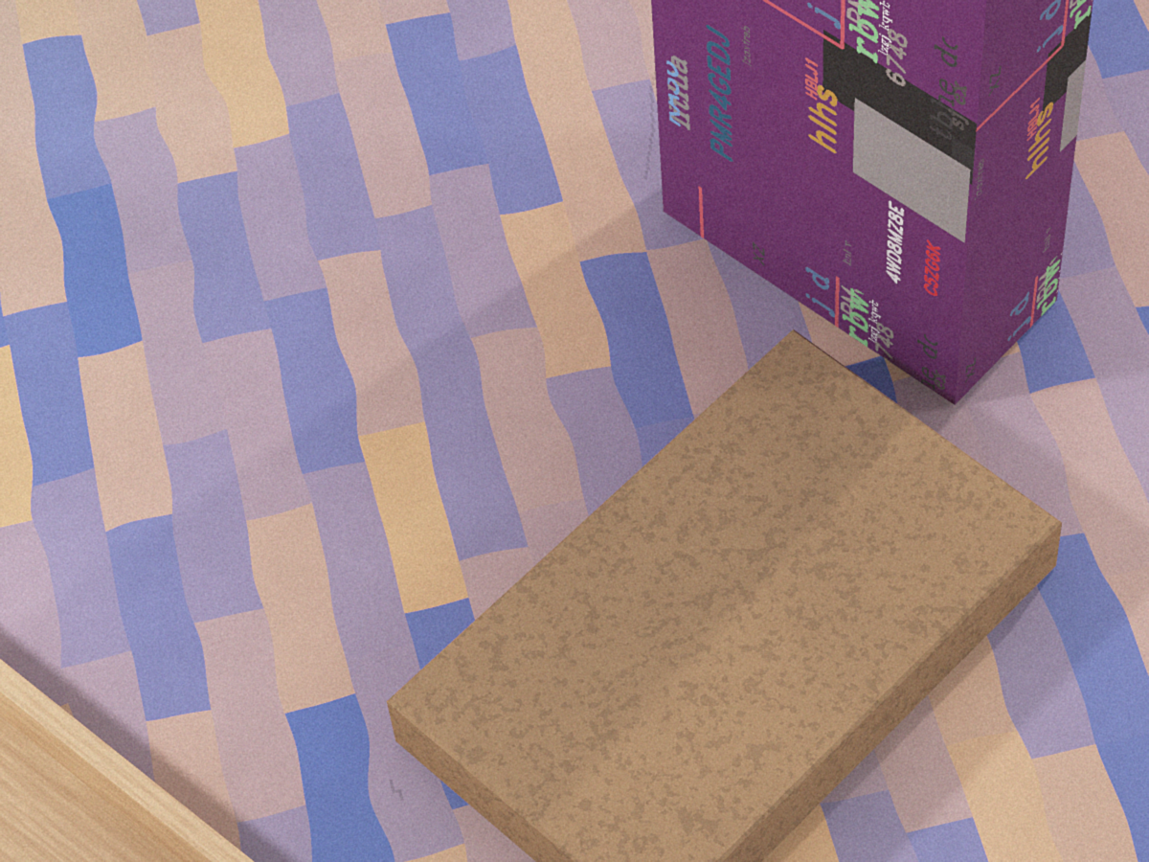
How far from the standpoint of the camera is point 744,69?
27.66 inches

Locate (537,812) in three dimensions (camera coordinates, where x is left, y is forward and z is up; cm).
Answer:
(0.8, 66.3, -8.3)

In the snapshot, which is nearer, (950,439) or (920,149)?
(920,149)

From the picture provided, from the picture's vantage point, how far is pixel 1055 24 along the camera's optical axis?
0.654 m

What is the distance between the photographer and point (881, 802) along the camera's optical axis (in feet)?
2.239

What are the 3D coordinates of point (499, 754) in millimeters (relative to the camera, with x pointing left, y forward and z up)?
(17, 672, -71)

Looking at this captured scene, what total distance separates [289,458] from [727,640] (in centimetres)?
12.6

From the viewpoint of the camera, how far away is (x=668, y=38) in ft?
2.353

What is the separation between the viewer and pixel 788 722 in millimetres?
672

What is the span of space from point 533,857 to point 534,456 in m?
0.108

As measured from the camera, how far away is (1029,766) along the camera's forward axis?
26.97 inches

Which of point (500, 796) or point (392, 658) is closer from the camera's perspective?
point (500, 796)

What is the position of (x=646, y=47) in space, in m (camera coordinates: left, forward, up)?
(-0.019, 0.809, 0.102)

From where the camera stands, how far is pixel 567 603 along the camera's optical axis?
692mm

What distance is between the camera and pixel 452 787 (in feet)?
2.258

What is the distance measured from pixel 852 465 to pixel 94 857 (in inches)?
7.67

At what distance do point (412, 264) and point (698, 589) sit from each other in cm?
13.3

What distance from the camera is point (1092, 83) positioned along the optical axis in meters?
0.794

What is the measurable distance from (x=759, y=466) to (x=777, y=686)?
58mm

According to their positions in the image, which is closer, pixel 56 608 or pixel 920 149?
pixel 920 149

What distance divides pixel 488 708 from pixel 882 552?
0.318ft
